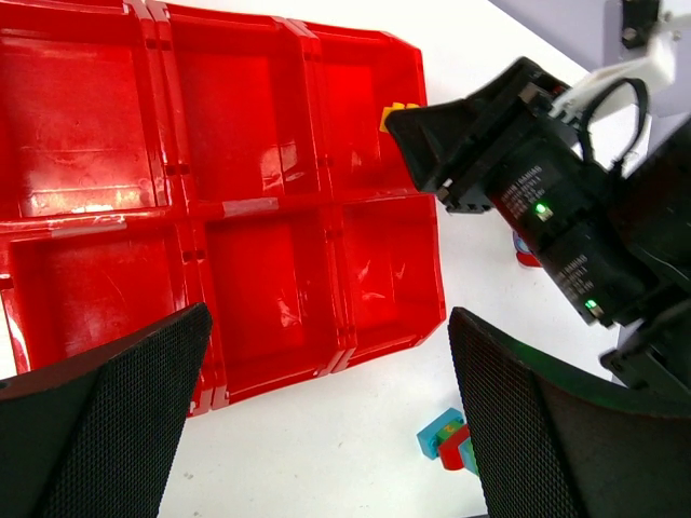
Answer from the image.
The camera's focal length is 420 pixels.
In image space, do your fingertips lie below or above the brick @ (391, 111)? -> below
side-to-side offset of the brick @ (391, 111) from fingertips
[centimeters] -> right 4.0 centimeters
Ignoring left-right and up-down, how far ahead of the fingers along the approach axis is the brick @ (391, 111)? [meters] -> 0.217 meters
